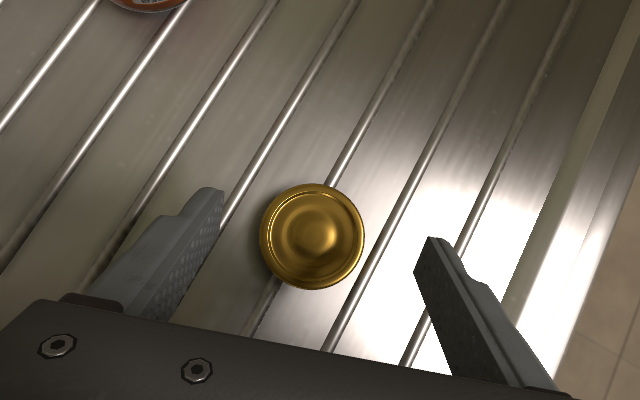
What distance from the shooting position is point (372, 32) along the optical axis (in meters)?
0.233

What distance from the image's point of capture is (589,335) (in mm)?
1160

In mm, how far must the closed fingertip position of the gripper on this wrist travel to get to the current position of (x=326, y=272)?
50

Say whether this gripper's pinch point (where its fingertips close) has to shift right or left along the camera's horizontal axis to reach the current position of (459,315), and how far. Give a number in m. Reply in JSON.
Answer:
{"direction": "right", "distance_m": 0.043}

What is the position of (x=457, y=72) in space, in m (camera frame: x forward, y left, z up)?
(0.236, -0.092, 0.085)

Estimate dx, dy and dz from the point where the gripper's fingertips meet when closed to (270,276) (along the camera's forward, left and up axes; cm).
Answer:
(5.3, 3.0, -3.0)

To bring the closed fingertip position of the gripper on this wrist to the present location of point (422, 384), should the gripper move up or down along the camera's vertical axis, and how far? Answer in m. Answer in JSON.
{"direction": "down", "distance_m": 0.018}

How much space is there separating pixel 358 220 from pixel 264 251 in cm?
5.5

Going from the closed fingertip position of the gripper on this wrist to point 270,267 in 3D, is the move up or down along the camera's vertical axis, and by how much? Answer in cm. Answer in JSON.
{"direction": "down", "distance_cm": 2.2}

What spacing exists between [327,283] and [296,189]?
5.5 centimetres

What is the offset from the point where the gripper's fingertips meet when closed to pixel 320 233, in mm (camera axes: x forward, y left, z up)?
(44, 1, -4)

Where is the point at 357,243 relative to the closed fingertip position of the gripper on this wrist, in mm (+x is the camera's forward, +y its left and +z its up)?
(45, -20, -10)

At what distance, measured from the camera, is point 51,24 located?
0.210m

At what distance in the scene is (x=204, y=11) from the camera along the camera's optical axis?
0.222m

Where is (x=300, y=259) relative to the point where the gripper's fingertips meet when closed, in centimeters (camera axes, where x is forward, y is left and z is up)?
(4.2, 1.2, -1.8)

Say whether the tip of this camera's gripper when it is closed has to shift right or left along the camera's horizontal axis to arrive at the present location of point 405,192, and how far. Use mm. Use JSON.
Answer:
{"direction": "right", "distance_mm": 52}

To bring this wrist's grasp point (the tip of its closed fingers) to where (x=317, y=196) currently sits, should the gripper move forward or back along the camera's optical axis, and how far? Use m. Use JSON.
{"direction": "forward", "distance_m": 0.048}

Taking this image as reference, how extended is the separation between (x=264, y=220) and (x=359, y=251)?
0.055m

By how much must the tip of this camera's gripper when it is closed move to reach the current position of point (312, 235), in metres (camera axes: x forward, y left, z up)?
(0.044, 0.006, -0.005)

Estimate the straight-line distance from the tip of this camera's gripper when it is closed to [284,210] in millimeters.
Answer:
50
